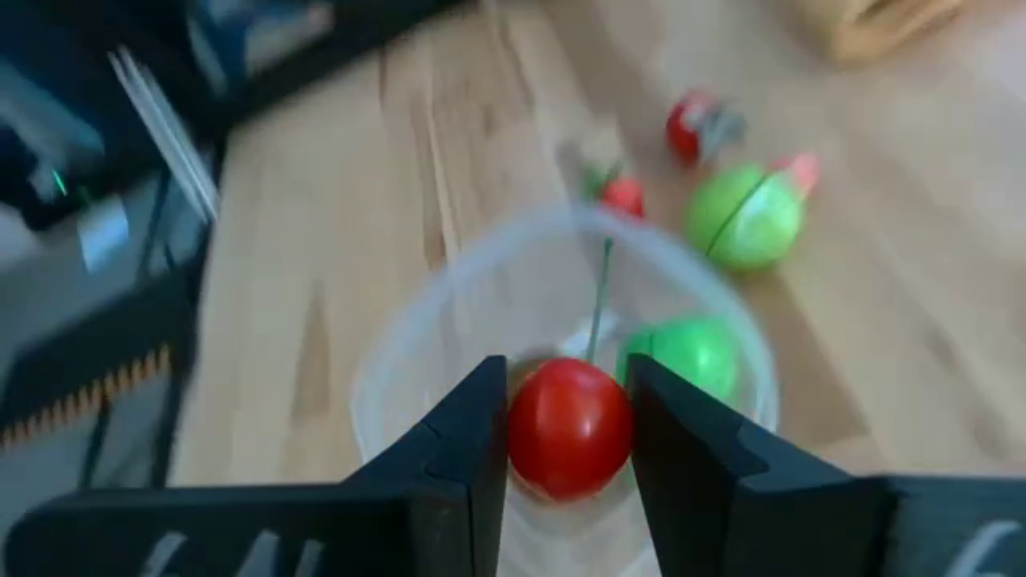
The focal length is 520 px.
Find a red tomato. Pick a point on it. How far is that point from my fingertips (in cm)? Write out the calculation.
Where the fingertips would meet: pixel (572, 379), depth ≈ 10.9 cm
Red tomato: pixel (568, 428), depth ≈ 8.8 cm
Forward = object depth - fingertip depth = 8.8 - 10.9 = -2.1 cm
Right of the fingertips ≈ -0.3 cm
Down from the fingertips ≈ 0.5 cm
Distance = sqrt(forward^2 + right^2 + down^2) = sqrt((-2.1)^2 + (-0.3)^2 + 0.5^2) = 2.2 cm
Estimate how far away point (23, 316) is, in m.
2.179
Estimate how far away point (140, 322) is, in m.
1.828
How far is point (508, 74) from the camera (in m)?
0.406
